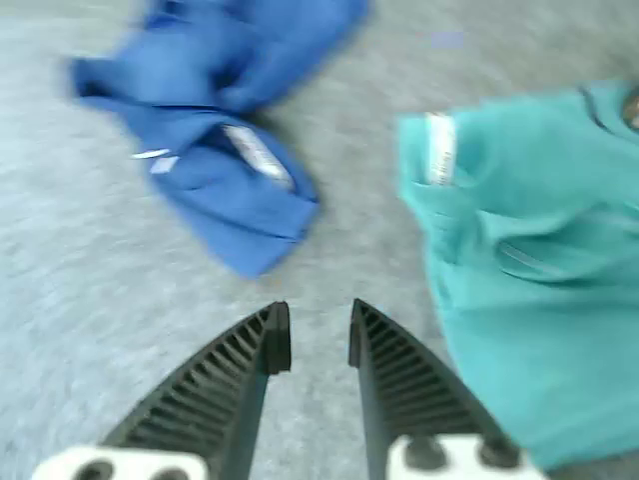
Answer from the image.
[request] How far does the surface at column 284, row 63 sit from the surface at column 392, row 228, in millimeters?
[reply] 129 millimeters
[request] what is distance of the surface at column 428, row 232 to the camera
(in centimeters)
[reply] 26.1 centimeters
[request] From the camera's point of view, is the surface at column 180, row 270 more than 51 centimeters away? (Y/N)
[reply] N
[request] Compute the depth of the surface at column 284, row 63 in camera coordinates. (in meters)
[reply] 0.295 meters
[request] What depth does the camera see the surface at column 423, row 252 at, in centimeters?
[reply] 27.8 centimeters
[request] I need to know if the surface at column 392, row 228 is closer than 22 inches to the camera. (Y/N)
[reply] Y
